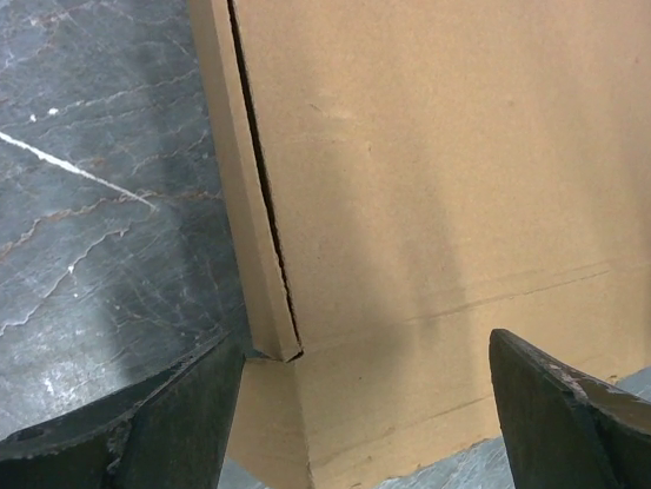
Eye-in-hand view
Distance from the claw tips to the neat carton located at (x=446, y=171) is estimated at 7.0 cm.
